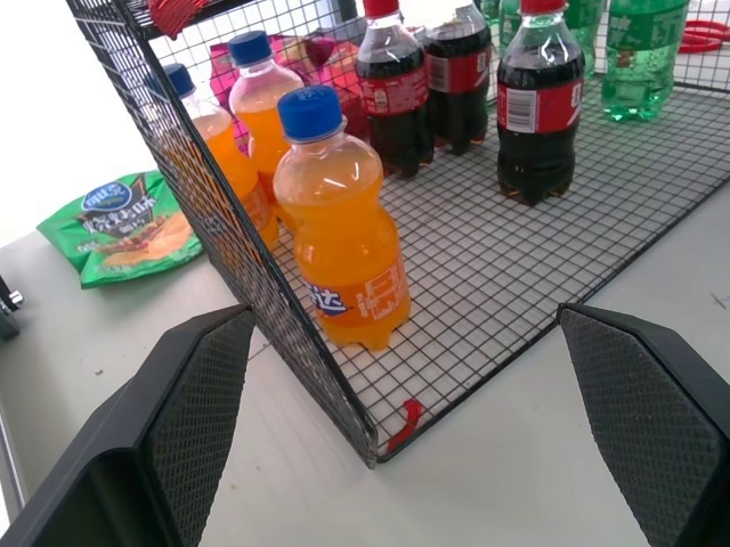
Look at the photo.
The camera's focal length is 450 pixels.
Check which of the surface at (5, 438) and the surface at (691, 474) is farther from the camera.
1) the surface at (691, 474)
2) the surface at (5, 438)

2

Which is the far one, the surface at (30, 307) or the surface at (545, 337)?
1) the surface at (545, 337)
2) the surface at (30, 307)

2

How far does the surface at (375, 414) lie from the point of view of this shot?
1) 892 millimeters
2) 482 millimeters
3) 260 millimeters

3

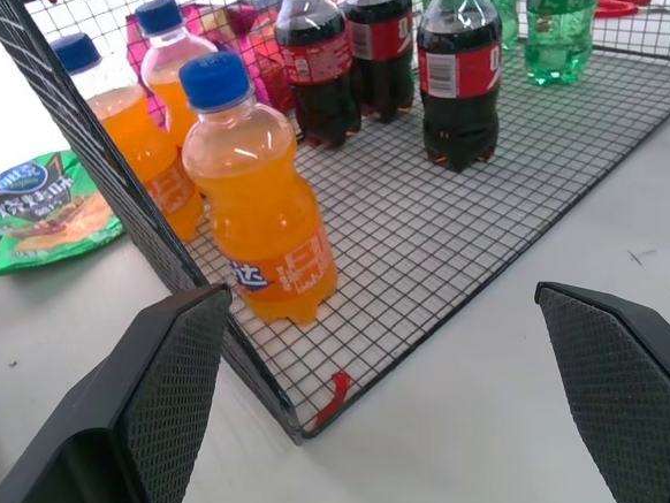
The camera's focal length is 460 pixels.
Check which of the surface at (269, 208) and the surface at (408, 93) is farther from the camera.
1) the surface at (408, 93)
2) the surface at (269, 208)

1

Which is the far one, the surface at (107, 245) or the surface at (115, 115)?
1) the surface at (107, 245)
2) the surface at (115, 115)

1

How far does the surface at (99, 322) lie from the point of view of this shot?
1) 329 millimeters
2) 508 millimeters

1

